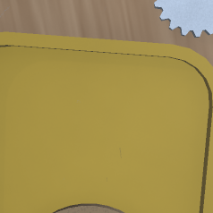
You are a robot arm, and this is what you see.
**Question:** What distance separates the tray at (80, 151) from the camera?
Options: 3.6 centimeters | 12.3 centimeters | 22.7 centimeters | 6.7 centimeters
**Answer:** 22.7 centimeters

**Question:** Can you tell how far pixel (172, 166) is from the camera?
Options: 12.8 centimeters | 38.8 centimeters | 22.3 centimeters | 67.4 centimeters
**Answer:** 22.3 centimeters

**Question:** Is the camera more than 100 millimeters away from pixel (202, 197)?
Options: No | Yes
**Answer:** Yes

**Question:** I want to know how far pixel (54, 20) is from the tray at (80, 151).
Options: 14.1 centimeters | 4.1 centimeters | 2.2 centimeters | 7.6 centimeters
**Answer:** 7.6 centimeters

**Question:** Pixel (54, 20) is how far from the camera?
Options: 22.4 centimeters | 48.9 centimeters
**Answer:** 22.4 centimeters

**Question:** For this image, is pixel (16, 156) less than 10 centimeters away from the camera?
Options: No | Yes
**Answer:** No

